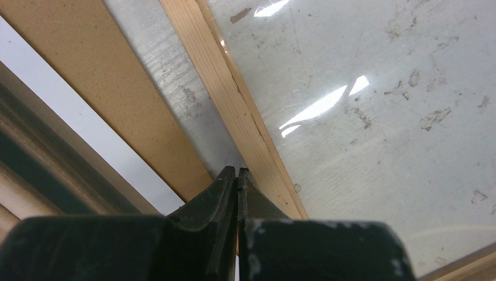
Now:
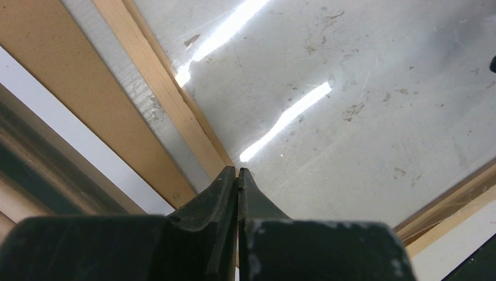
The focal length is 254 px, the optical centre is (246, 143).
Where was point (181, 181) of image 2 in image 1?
hidden
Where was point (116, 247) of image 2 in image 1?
on the gripper
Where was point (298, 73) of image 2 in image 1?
[373, 66]
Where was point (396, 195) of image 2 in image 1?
[469, 222]
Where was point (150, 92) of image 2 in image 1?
[183, 81]
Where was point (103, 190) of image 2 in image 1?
[123, 196]
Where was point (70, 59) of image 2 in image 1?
[86, 35]
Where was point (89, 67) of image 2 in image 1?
[109, 46]
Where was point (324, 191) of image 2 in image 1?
[381, 212]
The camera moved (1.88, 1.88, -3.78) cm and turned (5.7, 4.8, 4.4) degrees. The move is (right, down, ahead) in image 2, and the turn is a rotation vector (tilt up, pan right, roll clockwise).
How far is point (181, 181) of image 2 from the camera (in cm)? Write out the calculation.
In image 1: hidden, so can't triangulate
Depth ≈ 18.9 cm
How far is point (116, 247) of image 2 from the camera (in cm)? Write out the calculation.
In image 1: it moves with the camera, so can't triangulate
Depth ≈ 3.1 cm
